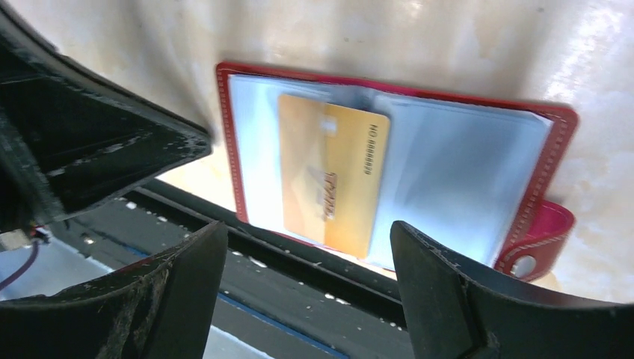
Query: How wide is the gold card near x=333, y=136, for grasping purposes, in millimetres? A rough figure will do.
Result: Close to 52 millimeters.
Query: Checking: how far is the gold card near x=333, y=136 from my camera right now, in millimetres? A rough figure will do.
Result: Its depth is about 151 millimeters.
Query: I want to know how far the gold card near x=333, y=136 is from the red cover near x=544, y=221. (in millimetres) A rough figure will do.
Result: About 97 millimeters.
